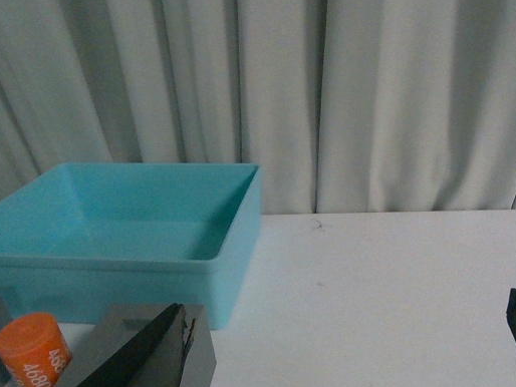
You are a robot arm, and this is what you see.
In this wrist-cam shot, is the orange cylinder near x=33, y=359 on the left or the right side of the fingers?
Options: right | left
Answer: left
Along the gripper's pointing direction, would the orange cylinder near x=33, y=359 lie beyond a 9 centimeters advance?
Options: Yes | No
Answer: Yes
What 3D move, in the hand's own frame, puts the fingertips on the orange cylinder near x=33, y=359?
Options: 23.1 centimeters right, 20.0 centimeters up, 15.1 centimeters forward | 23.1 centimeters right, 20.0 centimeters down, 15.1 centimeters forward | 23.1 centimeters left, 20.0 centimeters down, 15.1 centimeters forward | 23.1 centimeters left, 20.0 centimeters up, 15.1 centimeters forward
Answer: 23.1 centimeters left, 20.0 centimeters down, 15.1 centimeters forward
